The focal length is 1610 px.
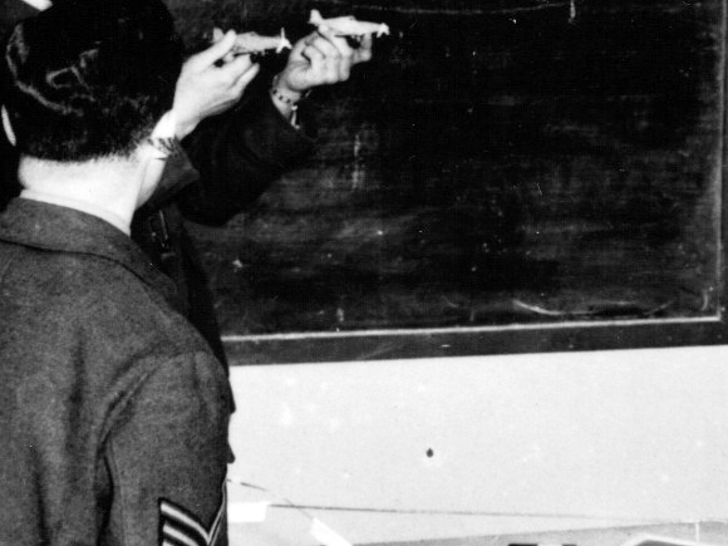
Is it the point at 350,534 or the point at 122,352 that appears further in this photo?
the point at 350,534

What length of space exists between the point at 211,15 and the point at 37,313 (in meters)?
1.42

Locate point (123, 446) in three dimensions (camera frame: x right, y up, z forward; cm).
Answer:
(-23, -17, 157)

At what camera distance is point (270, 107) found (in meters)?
2.86

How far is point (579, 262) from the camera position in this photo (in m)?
3.19

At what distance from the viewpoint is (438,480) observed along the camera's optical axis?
3248 millimetres

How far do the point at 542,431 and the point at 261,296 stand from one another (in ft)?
2.12

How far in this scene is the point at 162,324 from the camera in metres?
1.64

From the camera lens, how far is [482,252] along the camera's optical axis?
10.3 ft

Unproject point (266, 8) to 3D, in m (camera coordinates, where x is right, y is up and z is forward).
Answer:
(-0.18, 0.49, 2.97)

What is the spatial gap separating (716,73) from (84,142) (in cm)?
181

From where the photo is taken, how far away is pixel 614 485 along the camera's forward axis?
10.9 ft

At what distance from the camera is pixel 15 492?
162 centimetres

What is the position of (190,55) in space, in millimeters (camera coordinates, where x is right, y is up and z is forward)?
(-307, 384, 2842)

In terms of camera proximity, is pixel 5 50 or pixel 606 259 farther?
pixel 606 259

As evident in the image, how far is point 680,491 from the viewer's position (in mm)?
3361

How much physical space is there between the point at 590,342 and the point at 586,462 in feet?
0.87

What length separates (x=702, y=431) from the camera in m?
3.33

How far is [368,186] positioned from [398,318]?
27 cm

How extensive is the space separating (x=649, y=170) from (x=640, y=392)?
0.46m

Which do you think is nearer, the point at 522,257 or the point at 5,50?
the point at 5,50
